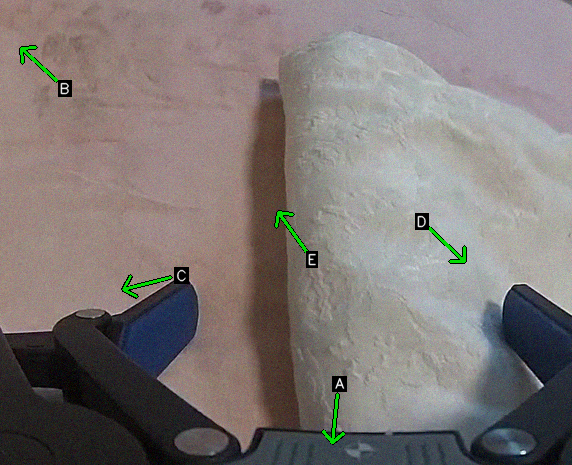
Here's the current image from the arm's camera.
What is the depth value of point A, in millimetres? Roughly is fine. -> Roughly 66 millimeters.
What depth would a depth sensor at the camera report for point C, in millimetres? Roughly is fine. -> 137 millimeters.
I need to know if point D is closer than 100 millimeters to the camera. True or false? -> false
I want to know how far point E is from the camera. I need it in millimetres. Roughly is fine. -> 175 millimeters, roughly.
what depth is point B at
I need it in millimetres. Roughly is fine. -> Looks like 193 millimeters.
